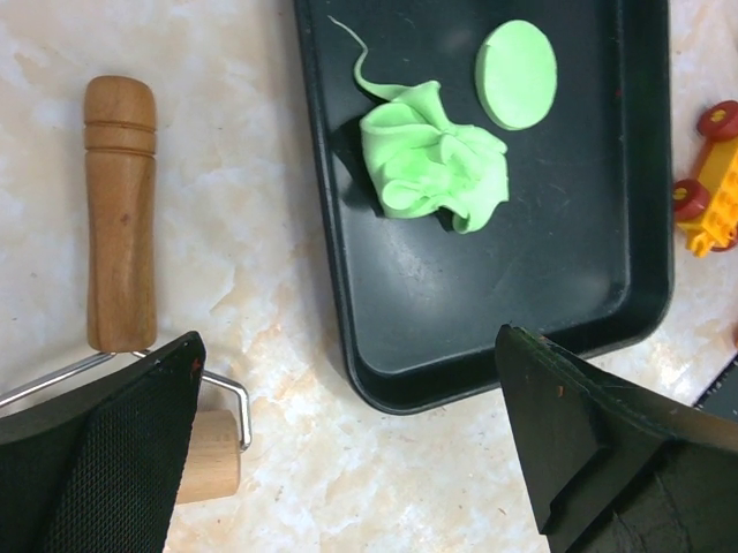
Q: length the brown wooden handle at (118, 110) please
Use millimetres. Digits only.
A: 115
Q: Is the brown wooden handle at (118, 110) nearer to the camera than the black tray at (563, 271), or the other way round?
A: brown wooden handle
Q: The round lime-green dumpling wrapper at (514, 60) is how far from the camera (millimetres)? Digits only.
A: 292
